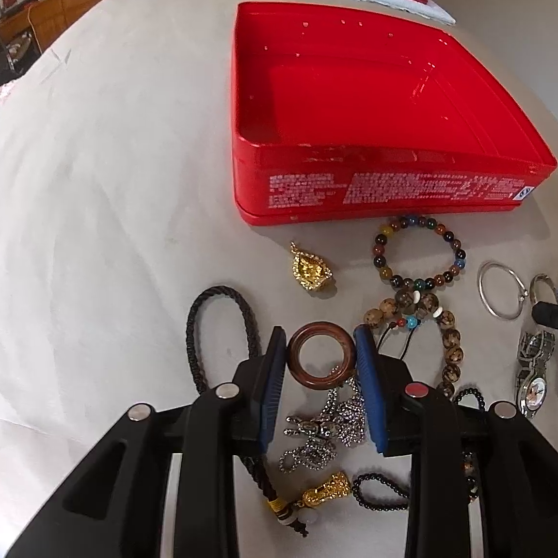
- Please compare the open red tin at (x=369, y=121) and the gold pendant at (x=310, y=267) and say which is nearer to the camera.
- the gold pendant
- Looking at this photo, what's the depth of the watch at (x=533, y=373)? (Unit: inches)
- around 6.1 in
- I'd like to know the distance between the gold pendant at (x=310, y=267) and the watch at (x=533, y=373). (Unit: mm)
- around 171 mm
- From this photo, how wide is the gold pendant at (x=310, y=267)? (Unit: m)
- around 0.028 m
